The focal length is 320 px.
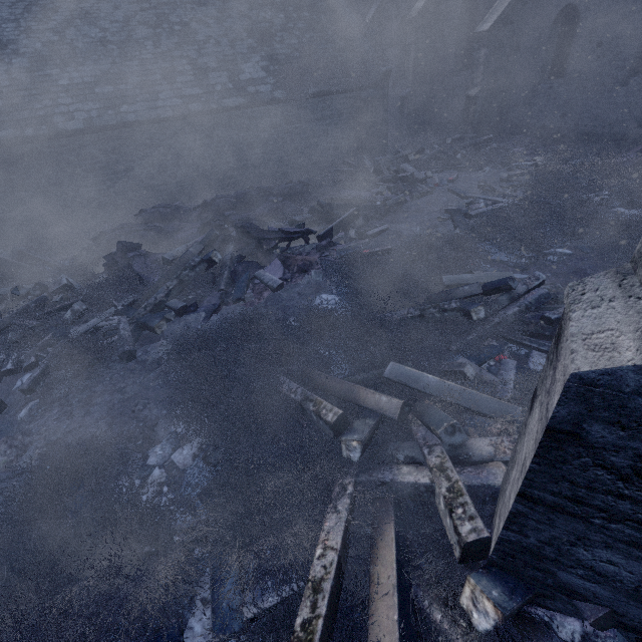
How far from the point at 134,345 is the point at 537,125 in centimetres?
1563

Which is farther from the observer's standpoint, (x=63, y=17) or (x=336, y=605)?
(x=63, y=17)

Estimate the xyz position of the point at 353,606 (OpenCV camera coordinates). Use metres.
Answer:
(0.22, 1.95, 2.20)

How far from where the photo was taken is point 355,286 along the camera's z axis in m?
5.29

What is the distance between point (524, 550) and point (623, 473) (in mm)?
912

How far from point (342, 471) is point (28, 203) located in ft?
43.6

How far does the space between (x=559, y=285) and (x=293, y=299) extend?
4.31m

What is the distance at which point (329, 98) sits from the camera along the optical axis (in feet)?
41.1

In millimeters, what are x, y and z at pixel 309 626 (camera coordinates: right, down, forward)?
(-68, 1792, 1883)

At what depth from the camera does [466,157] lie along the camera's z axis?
37.8ft

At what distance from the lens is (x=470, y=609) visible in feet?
6.25

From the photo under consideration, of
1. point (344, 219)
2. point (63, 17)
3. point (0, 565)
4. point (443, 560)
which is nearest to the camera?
point (443, 560)

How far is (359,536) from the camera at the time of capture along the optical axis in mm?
2469

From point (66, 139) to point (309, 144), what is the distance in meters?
8.21

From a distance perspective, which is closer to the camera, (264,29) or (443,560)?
(443,560)

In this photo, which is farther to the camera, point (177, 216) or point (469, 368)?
point (177, 216)

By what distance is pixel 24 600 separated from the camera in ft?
7.76

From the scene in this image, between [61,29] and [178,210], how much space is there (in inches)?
298

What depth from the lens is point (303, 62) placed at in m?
12.1

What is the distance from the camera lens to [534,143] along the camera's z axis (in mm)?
12492

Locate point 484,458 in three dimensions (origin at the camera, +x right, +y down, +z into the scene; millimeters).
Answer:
(1371, 1160, 2699)

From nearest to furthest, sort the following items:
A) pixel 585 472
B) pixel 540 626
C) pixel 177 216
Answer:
pixel 585 472 < pixel 540 626 < pixel 177 216

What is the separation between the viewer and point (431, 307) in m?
4.46
